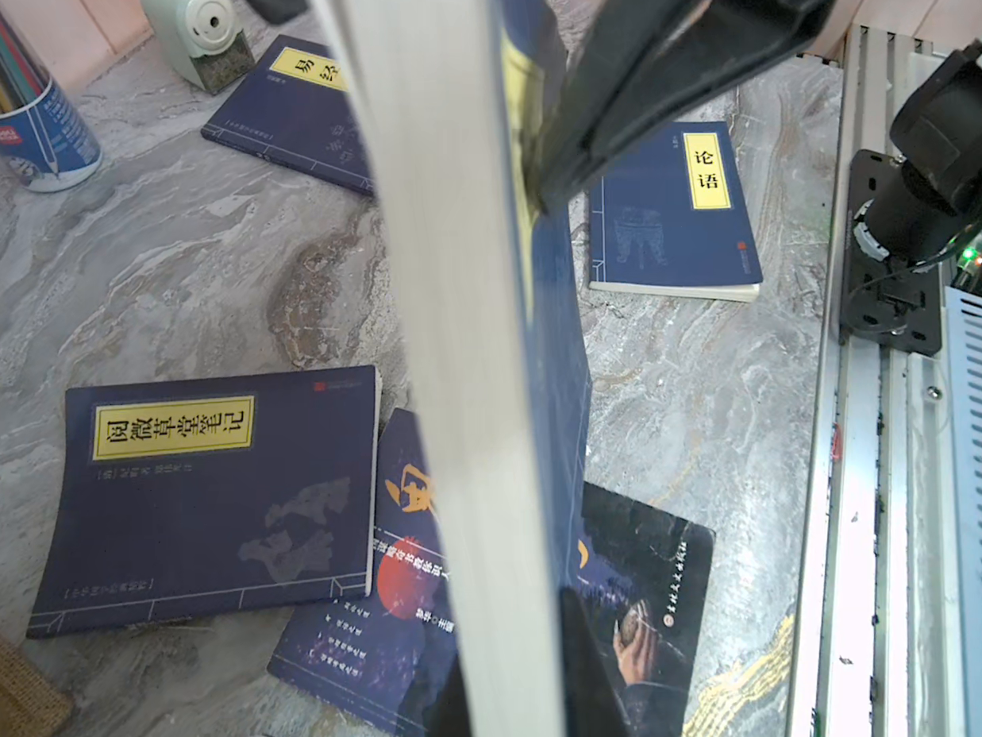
Consider two claims. First: the navy book near x=217, y=476 is farther from the lens than the dark book near x=286, y=119. Second: the dark book near x=286, y=119 is farther from the lens than the navy book near x=217, y=476. Which one is wrong, the first claim or the second claim?
a. the second claim b. the first claim
-> b. the first claim
Discarding the one that sits lower in the picture, which of the navy book near x=217, y=476 or the dark book near x=286, y=119 is kept?
a. the dark book b. the navy book
-> a. the dark book
If the true camera distance of the dark book near x=286, y=119 were mistakenly recorded as the distance of the navy book near x=217, y=476, would the recorded value for the navy book near x=217, y=476 be too high or too low?
a. too low b. too high
-> b. too high
